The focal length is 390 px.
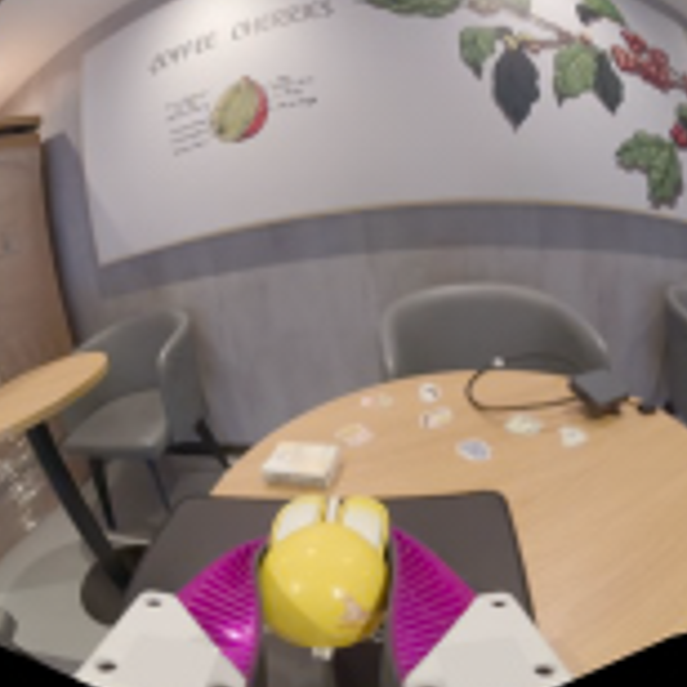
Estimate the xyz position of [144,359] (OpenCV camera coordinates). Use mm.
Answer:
(-890, 49, 1601)

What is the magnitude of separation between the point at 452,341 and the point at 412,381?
63.8cm

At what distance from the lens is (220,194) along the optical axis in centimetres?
131.8

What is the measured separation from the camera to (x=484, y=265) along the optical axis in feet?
4.262

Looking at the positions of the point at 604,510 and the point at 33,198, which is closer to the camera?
the point at 604,510

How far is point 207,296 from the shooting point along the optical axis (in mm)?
1518

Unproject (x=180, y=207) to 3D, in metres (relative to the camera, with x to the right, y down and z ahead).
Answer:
(-0.615, -0.544, 1.356)

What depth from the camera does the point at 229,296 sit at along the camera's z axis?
4.920 feet

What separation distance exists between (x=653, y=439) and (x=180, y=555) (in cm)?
48.3

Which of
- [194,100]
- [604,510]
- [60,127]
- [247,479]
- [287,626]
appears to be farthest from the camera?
[60,127]

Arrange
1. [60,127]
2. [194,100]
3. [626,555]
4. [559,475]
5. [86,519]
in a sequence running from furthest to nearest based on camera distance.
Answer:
1. [60,127]
2. [194,100]
3. [86,519]
4. [559,475]
5. [626,555]

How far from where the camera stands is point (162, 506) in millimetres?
1480

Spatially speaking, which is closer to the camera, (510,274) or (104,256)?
(510,274)

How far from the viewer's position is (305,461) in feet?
1.140

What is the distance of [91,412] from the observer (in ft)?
4.724

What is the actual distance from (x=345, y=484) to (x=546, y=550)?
7.33 inches

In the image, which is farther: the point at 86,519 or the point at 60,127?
the point at 60,127

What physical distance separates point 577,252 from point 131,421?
1.774 metres

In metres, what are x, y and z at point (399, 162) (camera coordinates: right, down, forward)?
(0.187, -0.604, 1.191)

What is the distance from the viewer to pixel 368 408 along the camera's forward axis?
1.546 ft

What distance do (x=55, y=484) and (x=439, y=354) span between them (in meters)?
1.204

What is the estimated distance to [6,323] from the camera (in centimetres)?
124.0

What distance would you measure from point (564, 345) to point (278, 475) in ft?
3.159
